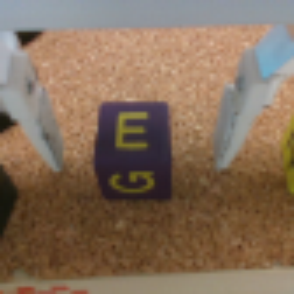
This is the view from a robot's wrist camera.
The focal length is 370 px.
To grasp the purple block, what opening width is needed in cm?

3.2

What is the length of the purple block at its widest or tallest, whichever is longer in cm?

4.6

